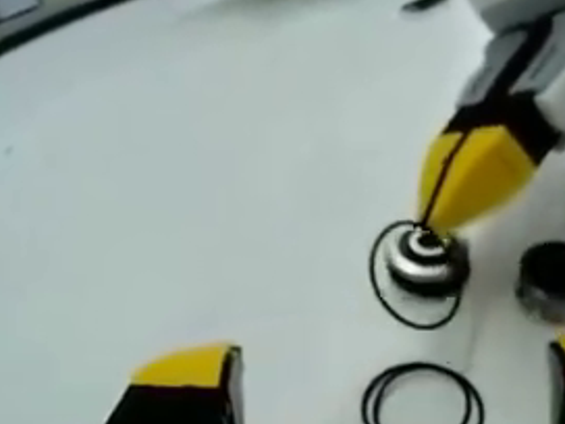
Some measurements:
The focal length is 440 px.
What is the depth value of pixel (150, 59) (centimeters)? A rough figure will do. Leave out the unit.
59
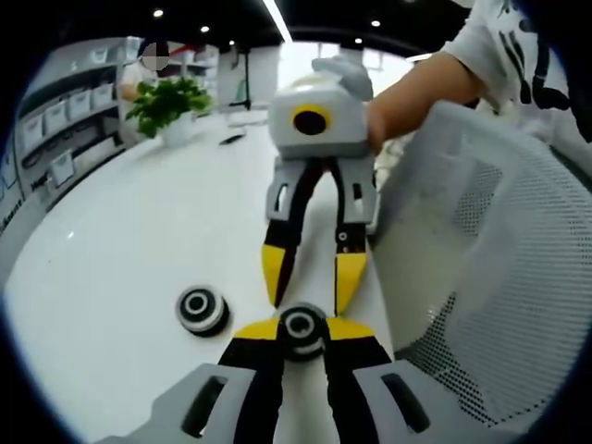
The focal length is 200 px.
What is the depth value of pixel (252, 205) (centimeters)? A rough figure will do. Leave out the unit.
27
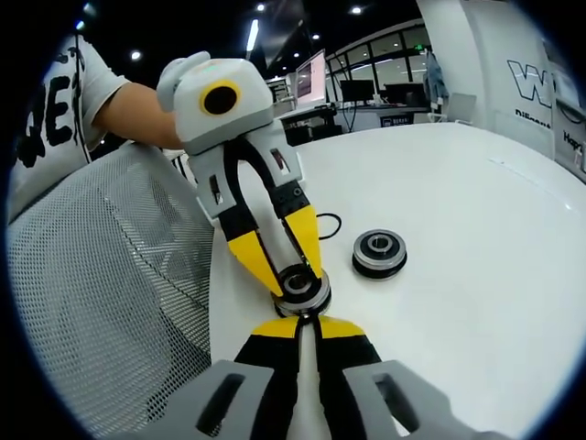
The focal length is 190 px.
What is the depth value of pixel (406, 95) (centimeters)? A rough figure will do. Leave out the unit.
172
